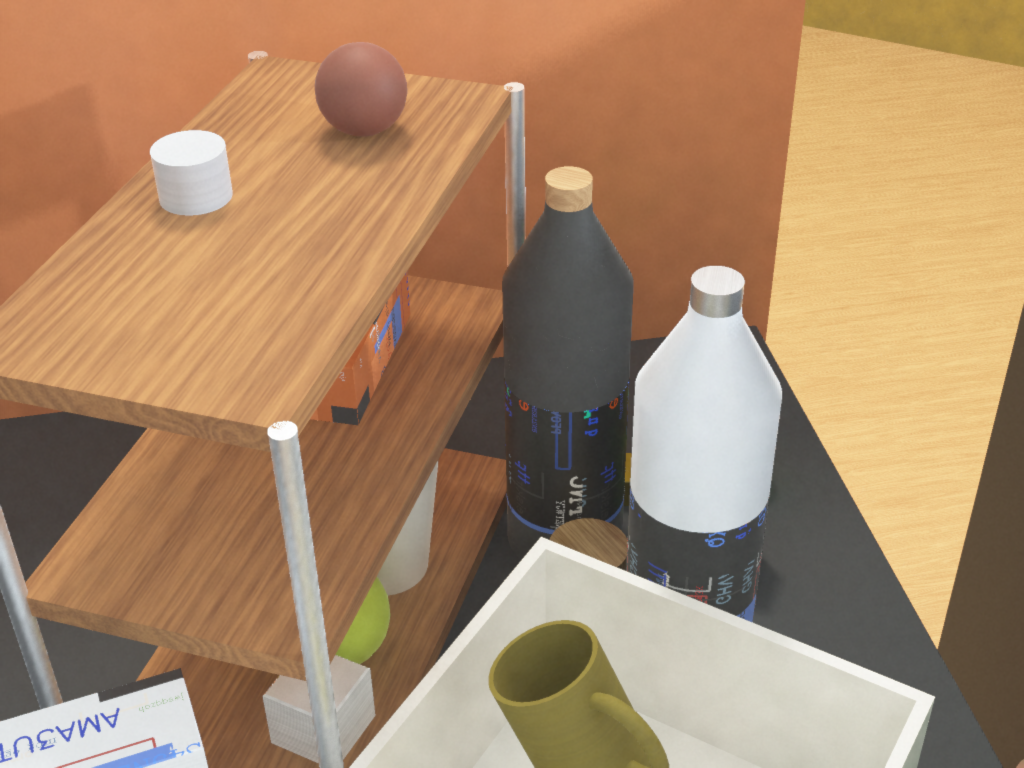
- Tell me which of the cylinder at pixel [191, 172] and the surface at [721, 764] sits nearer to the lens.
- the cylinder at pixel [191, 172]
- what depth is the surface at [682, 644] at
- 89.6 centimetres
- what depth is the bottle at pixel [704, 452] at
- 83.6 centimetres
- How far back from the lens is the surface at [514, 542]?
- 107.6 centimetres
